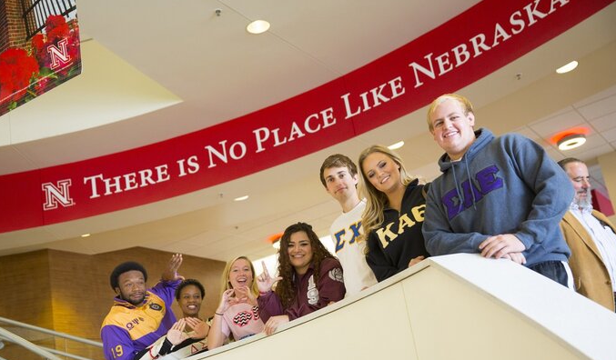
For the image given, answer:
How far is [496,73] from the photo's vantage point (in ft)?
15.5

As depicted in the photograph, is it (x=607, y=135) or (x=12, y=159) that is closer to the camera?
(x=12, y=159)

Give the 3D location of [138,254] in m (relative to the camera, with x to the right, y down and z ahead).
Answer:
(-2.45, 1.07, 9.34)

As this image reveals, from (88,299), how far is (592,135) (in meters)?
6.94

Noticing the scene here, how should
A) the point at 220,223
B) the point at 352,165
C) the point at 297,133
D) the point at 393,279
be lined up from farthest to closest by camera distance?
1. the point at 220,223
2. the point at 297,133
3. the point at 352,165
4. the point at 393,279

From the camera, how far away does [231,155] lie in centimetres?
607

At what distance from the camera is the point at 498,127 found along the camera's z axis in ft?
22.1

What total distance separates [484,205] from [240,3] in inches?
113

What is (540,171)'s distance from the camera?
2300mm

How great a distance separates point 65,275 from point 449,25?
572cm

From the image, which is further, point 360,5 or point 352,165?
point 360,5

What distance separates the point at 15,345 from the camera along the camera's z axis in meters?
4.75

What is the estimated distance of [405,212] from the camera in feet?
9.62

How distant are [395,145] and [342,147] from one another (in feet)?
3.88

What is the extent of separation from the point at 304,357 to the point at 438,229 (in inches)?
28.1

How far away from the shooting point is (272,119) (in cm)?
603

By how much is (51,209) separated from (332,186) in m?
3.94

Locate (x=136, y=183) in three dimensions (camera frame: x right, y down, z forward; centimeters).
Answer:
(-166, 3, 622)

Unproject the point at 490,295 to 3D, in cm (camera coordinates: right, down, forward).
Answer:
(49, 31, 172)

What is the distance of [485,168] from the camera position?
7.92ft

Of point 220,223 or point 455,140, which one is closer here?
point 455,140

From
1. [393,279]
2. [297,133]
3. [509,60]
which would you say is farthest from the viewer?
[297,133]

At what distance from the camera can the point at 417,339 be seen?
202 centimetres
